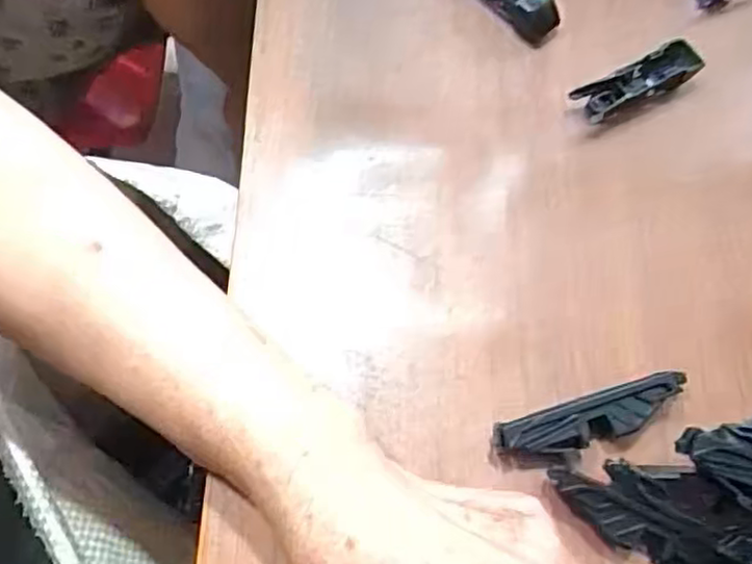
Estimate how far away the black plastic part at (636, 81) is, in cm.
34.7
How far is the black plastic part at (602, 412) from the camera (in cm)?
28.5
